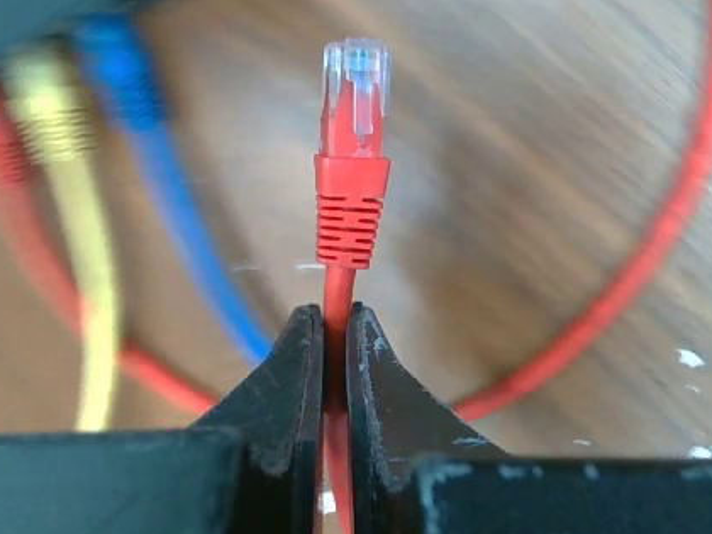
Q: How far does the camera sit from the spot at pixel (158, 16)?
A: 204 millimeters.
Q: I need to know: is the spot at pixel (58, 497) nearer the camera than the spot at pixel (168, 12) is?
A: Yes.
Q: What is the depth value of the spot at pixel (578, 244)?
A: 177 millimeters.
